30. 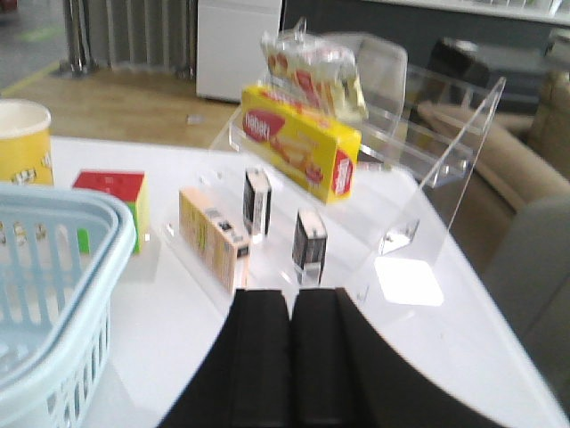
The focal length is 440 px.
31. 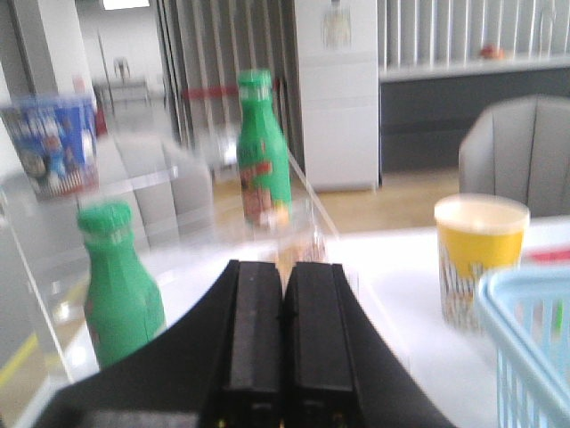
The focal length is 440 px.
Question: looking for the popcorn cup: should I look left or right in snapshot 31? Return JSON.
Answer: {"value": "right"}

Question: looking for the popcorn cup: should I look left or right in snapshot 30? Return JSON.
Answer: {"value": "left"}

